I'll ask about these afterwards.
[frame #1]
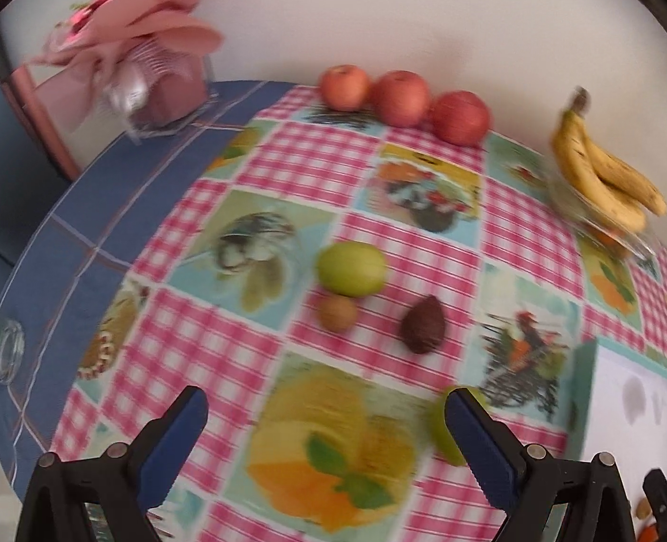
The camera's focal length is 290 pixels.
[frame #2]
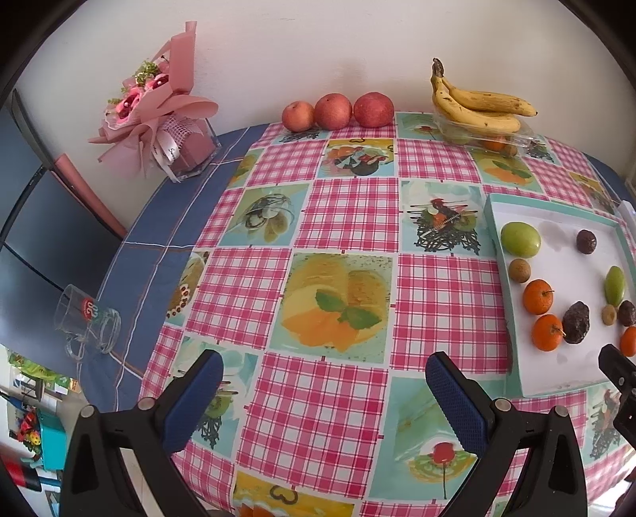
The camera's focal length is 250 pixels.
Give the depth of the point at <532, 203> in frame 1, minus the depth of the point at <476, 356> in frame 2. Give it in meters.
0.087
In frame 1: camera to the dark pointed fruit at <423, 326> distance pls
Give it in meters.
0.175
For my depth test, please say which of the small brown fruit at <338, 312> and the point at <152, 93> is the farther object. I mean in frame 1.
point at <152, 93>
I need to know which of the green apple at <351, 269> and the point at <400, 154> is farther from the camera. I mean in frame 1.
point at <400, 154>
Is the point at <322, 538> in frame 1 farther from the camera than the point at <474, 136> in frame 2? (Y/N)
N
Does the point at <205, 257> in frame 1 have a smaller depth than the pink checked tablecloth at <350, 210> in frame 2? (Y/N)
Y
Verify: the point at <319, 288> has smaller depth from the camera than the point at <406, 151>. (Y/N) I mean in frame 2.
Y
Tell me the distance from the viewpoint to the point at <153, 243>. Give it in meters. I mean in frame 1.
0.247
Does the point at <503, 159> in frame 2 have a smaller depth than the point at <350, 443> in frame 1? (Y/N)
N
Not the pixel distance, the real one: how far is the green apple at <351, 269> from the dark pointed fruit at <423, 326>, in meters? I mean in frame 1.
0.059
